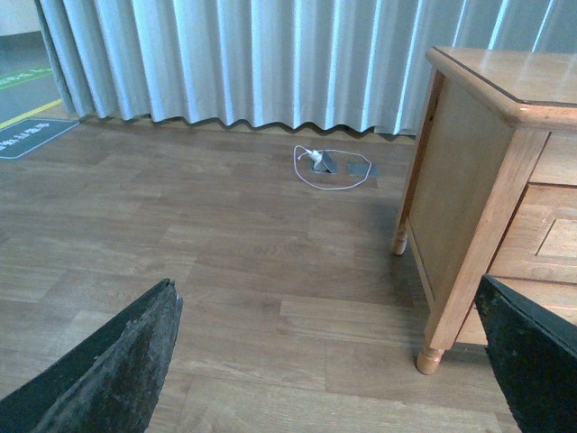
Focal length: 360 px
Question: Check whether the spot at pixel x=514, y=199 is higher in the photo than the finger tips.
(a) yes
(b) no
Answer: (a)

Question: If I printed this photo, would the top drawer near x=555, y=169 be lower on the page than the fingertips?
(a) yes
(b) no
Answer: (b)

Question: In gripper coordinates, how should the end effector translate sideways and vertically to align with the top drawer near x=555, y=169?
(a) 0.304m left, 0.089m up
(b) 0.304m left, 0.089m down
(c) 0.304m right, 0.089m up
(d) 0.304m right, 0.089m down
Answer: (d)

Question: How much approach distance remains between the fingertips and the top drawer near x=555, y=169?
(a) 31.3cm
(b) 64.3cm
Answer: (a)

